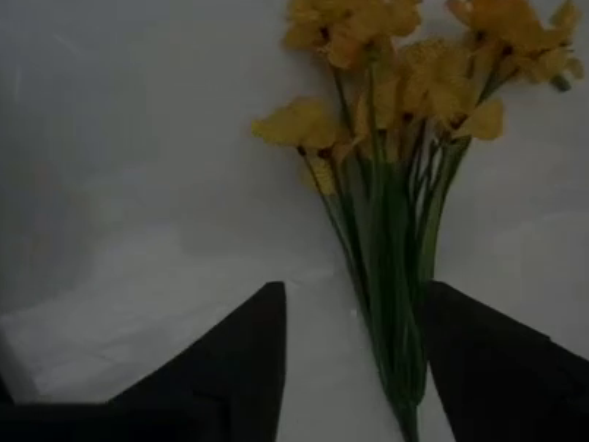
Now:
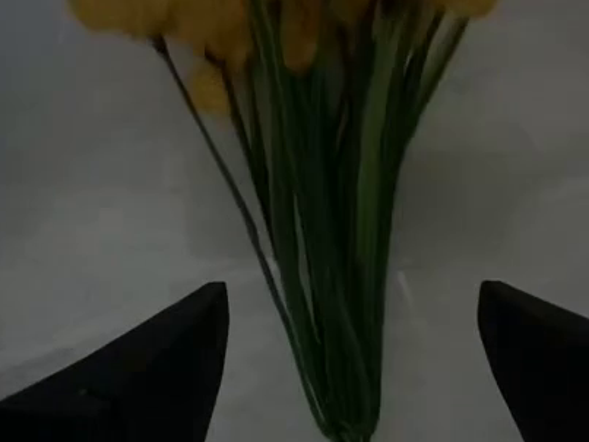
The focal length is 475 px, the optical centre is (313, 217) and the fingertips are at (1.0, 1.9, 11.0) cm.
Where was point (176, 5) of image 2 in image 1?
[313, 126]
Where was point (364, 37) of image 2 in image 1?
[417, 144]
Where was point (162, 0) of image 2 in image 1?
[312, 125]
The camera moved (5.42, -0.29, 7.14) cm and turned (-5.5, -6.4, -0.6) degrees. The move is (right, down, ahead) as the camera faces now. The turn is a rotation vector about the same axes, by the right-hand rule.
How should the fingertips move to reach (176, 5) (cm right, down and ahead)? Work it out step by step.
In image 1: (313, 126)
Lens distortion: small
With the camera's turn undone = (313, 126) rotated by (5.5, 6.4, 0.6) degrees = (368, 77)
Shift in x = 368 − 176 = 192 px
Pixels from centre = 368 − 313 = 55 px
Depth = (focal length × move right − pixels from centre × move ahead) / shift = (475 × 5.42 − 55 × 7.14) / 192 = (2574.5 − 392.7) / 192 = 2181.8 / 192 = 11.4 cm
Right of the camera = (x − centre x) × depth / focal length = (176 − 313) × 11.4 / 475 = -3.3 cm
Down from the camera = (y − centre y) × depth / focal length = (5 − 217) × 11.4 / 475 = -5.1 cm
From the fingertips = (right, down, depth) − fingertips = (-3.3, -5.1, 11.4) − (1.0, 1.9, 11.0) = (-4.3, -7.0, 0.4) cm
Between the fingers? no
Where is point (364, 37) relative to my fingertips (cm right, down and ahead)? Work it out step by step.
In image 1: (417, 144)
Lens distortion: small
With the camera's turn undone = (417, 144) rotated by (5.5, 6.4, 0.6) degrees = (478, 95)
Shift in x = 478 − 364 = 114 px
Pixels from centre = 478 − 313 = 165 px
Depth = (focal length × move right − pixels from centre × move ahead) / shift = (475 × 5.42 − 165 × 7.14) / 114 = (2574.5 − 1178.1) / 114 = 1396.4 / 114 = 12.2 cm
Right of the camera = (x − centre x) × depth / focal length = (364 − 313) × 12.2 / 475 = 1.3 cm
Down from the camera = (y − centre y) × depth / focal length = (37 − 217) × 12.2 / 475 = -4.6 cm
From the fingertips = (right, down, depth) − fingertips = (1.3, -4.6, 12.2) − (1.0, 1.9, 11.0) = (0.3, -6.5, 1.2) cm
Between the fingers? no
